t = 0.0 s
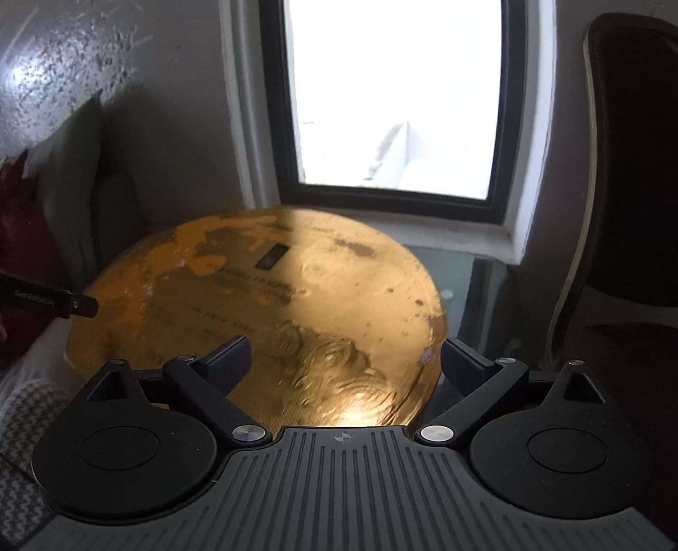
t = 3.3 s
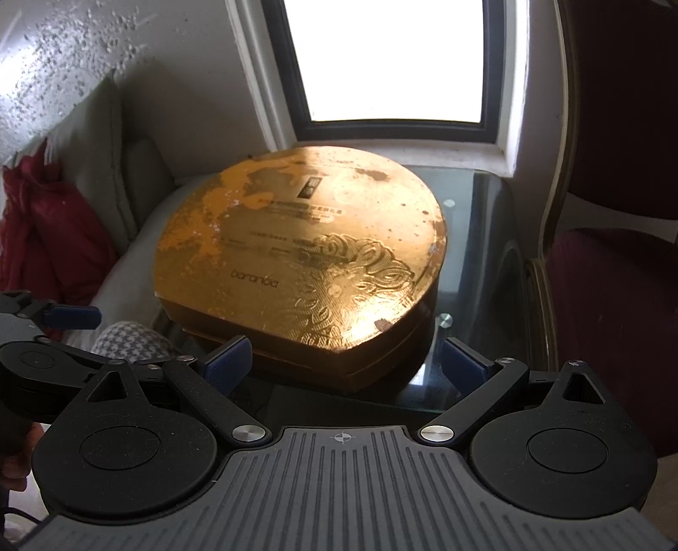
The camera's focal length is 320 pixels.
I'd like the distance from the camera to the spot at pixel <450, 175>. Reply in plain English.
Depth: 67.0 cm.
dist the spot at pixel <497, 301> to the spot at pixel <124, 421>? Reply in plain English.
My estimate is 53.0 cm.
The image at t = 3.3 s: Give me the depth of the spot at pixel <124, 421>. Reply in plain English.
That's 5.5 cm.
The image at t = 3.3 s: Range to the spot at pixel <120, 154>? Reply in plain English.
About 61.1 cm.
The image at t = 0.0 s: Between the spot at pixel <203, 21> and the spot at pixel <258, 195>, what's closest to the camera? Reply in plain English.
It looks like the spot at pixel <203, 21> is nearer.
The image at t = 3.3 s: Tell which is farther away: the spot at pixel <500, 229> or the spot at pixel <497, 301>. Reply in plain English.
The spot at pixel <500, 229>, by depth.
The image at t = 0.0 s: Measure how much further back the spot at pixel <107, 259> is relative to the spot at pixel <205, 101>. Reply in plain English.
by 8.8 cm
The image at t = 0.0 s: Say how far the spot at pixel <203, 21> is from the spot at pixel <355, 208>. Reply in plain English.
Roughly 52.4 cm in a straight line.
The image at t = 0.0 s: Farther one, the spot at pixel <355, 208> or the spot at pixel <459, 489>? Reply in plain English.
The spot at pixel <355, 208>, it's more distant.
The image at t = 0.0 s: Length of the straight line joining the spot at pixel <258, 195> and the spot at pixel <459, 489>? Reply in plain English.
It comes to 65.7 cm.
